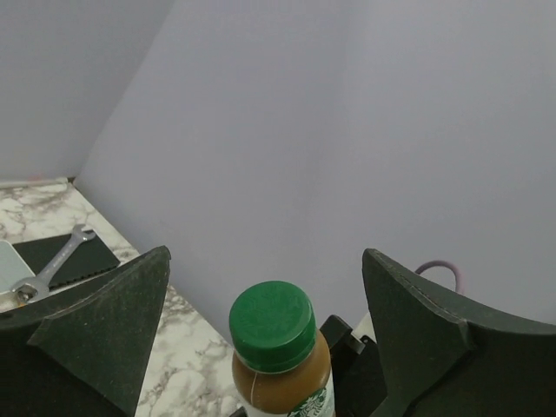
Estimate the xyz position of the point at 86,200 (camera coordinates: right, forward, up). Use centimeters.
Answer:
(-46.9, 81.4, 3.0)

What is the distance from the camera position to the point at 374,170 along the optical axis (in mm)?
653

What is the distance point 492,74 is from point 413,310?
63.3 cm

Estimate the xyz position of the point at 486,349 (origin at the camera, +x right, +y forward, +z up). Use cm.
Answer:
(3.7, 6.0, -2.5)

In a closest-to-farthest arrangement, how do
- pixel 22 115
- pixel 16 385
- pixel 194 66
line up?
pixel 16 385
pixel 22 115
pixel 194 66

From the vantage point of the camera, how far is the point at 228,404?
2.099ft

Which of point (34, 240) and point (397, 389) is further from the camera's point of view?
point (34, 240)

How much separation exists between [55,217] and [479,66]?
0.865 meters

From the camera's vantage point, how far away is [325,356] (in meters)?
0.169

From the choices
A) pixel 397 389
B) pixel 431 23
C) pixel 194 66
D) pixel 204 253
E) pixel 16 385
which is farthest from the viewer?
pixel 204 253

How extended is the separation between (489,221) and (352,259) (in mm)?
258

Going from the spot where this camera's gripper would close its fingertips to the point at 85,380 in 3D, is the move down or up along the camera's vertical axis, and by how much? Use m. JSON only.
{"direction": "down", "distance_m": 0.024}

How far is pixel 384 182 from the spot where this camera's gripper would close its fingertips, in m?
0.548

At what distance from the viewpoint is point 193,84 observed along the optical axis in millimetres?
735

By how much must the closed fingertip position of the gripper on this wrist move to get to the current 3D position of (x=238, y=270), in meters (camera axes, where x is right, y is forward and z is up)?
(-0.089, 0.624, -0.112)

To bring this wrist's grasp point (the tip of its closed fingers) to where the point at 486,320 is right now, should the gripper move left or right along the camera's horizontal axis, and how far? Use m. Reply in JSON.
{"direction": "right", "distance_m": 0.051}

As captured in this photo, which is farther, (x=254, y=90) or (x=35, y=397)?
(x=254, y=90)

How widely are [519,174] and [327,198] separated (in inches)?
13.37

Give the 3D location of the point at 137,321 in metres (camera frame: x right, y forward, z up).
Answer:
(-0.049, 0.115, -0.037)

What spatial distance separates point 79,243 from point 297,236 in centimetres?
43.3

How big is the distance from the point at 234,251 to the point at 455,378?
0.716 metres

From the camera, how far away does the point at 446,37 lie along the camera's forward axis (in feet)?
1.910

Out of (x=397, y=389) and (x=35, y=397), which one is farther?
(x=397, y=389)

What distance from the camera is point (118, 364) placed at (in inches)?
4.01

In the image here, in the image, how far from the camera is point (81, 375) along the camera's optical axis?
0.271 ft

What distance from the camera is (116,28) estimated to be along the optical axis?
64.9 cm

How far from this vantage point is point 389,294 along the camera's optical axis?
0.112 meters
